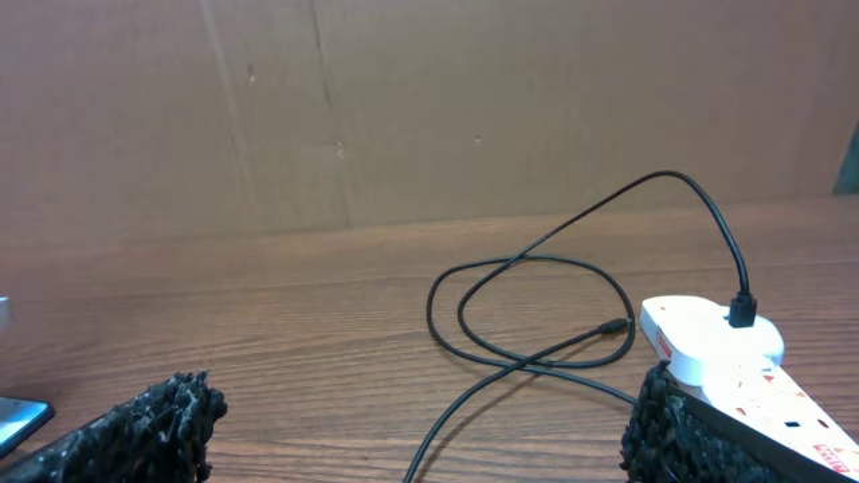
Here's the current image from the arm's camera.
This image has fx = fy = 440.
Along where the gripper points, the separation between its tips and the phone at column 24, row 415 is 18.7 centimetres.
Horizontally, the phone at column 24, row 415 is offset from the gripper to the left.
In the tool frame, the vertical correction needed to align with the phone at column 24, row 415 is 20.5 centimetres down.
